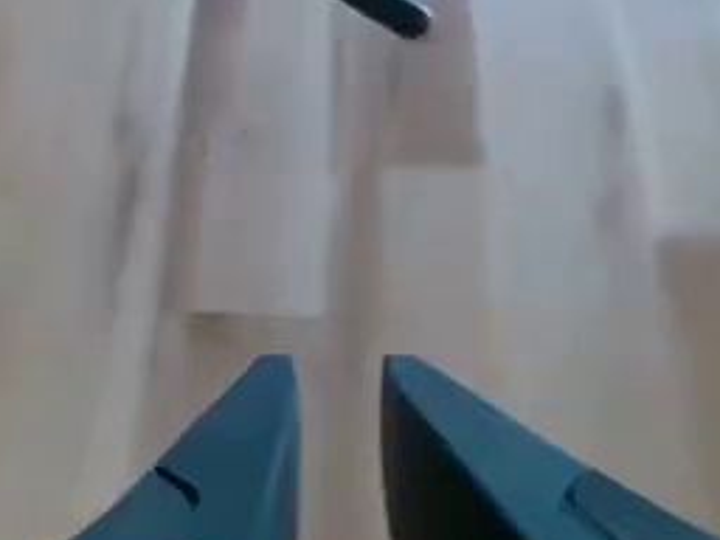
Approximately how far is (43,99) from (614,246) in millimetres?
166

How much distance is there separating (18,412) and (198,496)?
0.159 metres

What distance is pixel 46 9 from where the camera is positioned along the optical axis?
0.915 feet

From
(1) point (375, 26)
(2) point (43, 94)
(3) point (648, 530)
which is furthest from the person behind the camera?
(1) point (375, 26)

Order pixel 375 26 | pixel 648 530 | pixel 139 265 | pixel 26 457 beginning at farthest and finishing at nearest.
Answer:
pixel 375 26, pixel 139 265, pixel 26 457, pixel 648 530

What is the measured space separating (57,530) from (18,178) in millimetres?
98

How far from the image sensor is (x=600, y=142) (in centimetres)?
27.3

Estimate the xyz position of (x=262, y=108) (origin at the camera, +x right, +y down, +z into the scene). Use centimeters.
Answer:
(-2.9, -4.7, 26.7)

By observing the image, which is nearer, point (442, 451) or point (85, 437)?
point (442, 451)

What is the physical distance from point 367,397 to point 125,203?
84mm

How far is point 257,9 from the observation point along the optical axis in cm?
28.8

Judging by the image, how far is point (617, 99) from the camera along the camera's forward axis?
0.282 m

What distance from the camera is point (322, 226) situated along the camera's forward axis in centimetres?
24.8

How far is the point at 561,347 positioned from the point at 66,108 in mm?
152

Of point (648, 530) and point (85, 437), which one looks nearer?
point (648, 530)

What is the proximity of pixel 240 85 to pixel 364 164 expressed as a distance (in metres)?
0.045

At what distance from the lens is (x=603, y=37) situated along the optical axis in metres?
0.295

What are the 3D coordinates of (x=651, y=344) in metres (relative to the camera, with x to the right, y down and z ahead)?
(0.072, 0.018, 0.240)

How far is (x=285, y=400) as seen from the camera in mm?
91

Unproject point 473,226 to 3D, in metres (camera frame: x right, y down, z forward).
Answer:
(0.030, -0.012, 0.253)

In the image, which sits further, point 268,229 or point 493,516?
point 268,229

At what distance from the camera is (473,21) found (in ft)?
0.963

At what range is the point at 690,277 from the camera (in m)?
0.252
